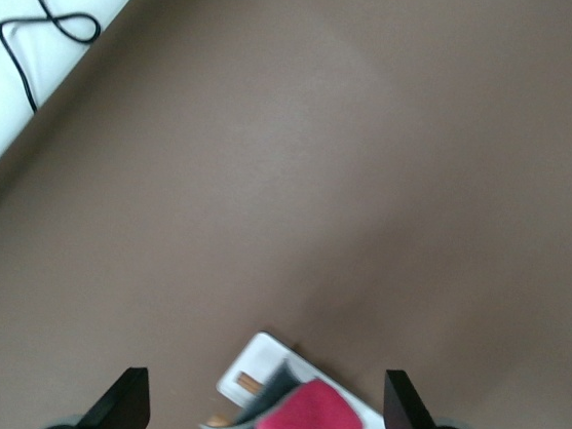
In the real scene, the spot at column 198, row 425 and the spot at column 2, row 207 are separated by 40 cm, point to point.
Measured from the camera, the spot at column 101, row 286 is 55 cm away.
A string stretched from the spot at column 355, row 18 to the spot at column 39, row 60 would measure 41 cm.
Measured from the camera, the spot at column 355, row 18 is 50 cm away.
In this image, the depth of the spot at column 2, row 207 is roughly 54 cm.
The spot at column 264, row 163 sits 52 cm from the camera.
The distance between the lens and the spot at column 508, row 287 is 53 cm.
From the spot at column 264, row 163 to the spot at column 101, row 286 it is 28 cm.
